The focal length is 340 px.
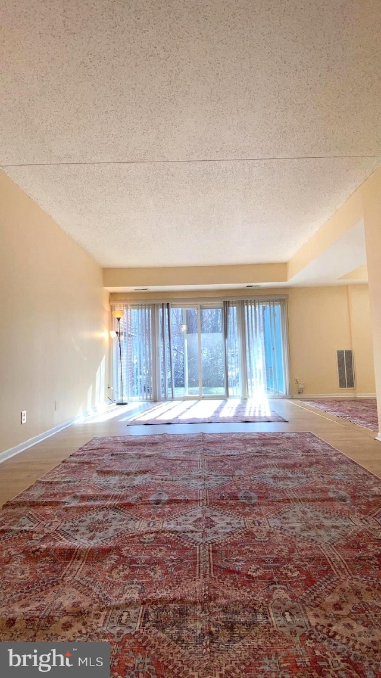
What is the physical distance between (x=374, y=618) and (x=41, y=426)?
3.41 meters

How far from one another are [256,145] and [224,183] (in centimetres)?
64

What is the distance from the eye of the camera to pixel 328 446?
119 inches

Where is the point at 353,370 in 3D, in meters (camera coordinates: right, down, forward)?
(3.30, 0.64, 6.89)

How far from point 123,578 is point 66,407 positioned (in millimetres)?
3495

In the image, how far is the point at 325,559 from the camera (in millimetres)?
1312

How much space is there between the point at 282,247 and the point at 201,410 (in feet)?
9.63

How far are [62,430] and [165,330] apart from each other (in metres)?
3.35

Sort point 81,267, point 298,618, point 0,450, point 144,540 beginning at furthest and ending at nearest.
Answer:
point 81,267, point 0,450, point 144,540, point 298,618

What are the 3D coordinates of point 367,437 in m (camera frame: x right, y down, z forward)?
(1.73, 0.96, 3.34)

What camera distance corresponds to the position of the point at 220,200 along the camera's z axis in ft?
12.3

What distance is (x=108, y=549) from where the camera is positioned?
141cm

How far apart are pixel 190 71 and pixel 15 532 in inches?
103

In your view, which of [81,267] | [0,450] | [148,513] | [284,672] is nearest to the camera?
[284,672]

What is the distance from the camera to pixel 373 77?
2082 millimetres

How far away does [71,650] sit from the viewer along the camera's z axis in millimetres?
913

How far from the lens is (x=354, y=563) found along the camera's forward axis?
1280 mm

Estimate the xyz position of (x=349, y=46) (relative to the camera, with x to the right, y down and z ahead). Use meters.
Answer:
(0.87, -1.59, 1.87)

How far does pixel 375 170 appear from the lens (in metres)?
3.18

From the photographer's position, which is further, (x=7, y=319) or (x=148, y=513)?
(x=7, y=319)

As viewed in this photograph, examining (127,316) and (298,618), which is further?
(127,316)

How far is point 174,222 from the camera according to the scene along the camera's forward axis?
4320mm

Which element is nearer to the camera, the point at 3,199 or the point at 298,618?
the point at 298,618
